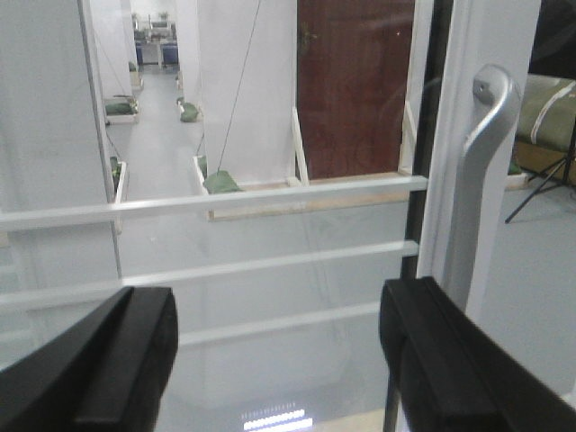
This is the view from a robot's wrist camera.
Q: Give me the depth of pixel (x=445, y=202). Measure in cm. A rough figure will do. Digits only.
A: 44
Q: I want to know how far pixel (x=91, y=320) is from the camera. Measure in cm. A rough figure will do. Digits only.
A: 10
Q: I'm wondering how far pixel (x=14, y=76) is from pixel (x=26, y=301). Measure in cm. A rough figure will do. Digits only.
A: 20
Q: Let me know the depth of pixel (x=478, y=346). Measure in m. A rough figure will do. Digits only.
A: 0.09
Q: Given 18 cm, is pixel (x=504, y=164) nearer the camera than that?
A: no
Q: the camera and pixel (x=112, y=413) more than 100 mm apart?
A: no
